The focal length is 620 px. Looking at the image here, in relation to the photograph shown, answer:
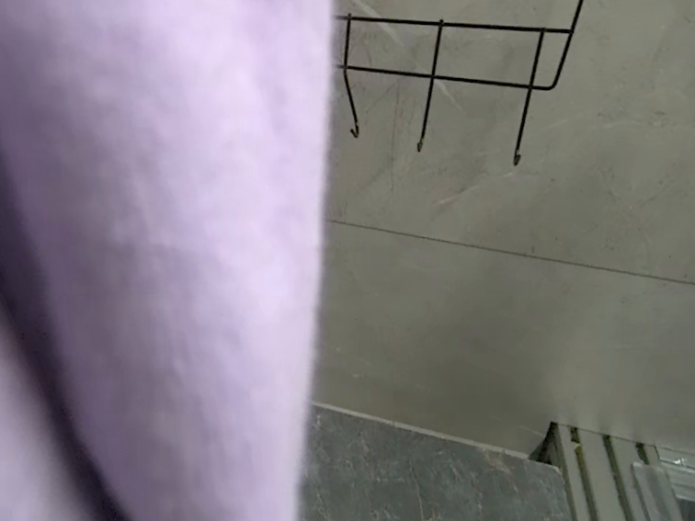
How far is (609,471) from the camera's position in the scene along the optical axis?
705mm

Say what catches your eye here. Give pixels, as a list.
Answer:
- black wire hook rack (448, 68)

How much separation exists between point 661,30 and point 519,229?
0.584 ft

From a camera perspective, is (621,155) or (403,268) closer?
(621,155)

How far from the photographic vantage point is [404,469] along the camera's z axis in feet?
2.16

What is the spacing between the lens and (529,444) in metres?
0.75

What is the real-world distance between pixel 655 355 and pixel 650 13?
0.30m

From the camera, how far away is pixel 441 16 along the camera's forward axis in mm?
544

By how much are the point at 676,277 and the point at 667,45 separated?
19.7cm

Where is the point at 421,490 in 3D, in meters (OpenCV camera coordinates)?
(0.064, 0.211, 0.640)

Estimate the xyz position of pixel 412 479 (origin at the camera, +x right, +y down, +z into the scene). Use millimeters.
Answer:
(57, 204, 651)

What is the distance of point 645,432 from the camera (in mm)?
726

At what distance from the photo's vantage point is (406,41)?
0.55 meters

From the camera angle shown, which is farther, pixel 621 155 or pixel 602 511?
pixel 602 511

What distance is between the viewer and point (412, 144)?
597 millimetres

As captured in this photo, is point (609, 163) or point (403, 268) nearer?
point (609, 163)

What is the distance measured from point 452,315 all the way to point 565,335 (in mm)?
105

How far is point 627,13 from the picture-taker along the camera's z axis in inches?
21.19
